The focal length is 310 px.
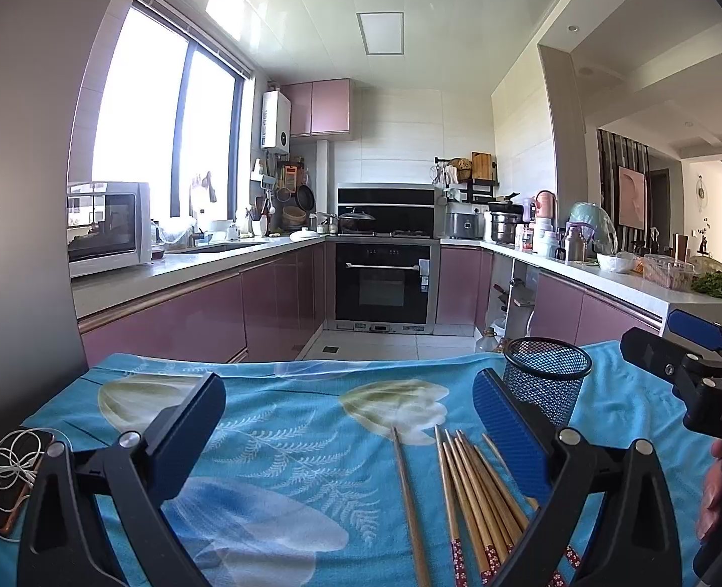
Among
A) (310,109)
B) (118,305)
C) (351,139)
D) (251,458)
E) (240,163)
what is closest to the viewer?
(251,458)

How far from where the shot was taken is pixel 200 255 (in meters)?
1.087

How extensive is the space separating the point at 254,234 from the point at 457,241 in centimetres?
161.0

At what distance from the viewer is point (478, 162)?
2632mm

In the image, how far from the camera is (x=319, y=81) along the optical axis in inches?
95.19

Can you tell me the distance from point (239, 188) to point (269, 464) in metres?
2.414

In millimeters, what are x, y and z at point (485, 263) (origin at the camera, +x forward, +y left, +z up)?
(2257, -971, 225)

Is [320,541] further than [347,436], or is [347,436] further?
[347,436]

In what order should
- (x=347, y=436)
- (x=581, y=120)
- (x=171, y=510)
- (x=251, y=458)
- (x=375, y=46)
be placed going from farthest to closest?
(x=375, y=46), (x=581, y=120), (x=347, y=436), (x=251, y=458), (x=171, y=510)

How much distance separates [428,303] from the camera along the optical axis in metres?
2.482

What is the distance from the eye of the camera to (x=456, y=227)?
248.1 cm

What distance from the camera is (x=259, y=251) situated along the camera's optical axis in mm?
1270

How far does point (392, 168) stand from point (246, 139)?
4.555 feet

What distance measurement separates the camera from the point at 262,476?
0.716ft

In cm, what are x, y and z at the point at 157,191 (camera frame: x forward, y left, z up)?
(137.2, 112.9, 56.2)

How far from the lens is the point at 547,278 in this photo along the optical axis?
1.183m

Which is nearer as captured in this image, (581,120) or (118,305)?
(118,305)

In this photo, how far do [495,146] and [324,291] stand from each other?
218.9 centimetres

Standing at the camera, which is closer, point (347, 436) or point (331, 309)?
point (347, 436)

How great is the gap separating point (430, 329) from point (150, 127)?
2.474 meters

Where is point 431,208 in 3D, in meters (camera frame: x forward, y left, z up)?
(2.729, -0.652, 0.778)

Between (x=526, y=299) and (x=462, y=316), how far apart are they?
3.009ft

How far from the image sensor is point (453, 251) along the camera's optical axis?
2347 millimetres
